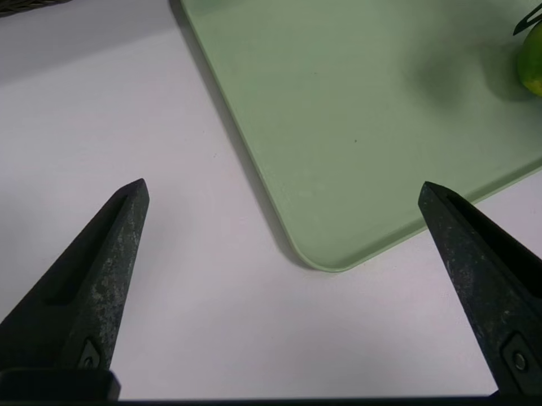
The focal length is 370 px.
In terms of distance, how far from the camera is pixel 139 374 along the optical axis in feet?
0.78

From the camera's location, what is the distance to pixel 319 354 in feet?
0.87

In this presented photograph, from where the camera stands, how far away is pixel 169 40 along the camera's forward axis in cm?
28.0

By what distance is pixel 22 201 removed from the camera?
0.24 metres

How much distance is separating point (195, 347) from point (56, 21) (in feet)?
0.85

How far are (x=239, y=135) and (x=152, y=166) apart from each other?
7.0cm

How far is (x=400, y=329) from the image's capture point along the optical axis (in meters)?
0.28

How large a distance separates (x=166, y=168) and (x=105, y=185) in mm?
44

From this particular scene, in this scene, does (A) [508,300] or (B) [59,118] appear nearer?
(A) [508,300]

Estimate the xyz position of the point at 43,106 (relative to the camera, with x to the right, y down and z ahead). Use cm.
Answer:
(-16.3, -6.9, 25.2)

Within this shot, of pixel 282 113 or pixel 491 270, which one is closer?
pixel 491 270

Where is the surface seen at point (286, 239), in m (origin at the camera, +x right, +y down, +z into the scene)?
(0.011, 0.028, 0.274)

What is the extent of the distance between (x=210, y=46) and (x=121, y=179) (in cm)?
12.5

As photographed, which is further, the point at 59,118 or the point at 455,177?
the point at 455,177

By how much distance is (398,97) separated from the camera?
12.38 inches

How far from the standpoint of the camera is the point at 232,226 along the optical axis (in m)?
0.27

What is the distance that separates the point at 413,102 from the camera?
1.041 ft

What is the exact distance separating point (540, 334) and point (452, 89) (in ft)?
1.00

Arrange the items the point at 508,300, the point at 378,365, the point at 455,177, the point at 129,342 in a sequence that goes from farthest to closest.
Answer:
the point at 455,177 → the point at 378,365 → the point at 129,342 → the point at 508,300

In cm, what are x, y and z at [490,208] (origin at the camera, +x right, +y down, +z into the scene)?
(18.8, 0.5, 31.8)

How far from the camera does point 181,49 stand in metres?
0.28

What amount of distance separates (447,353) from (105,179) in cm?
29.1

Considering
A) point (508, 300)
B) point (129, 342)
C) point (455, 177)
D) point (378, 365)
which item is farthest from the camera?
point (455, 177)
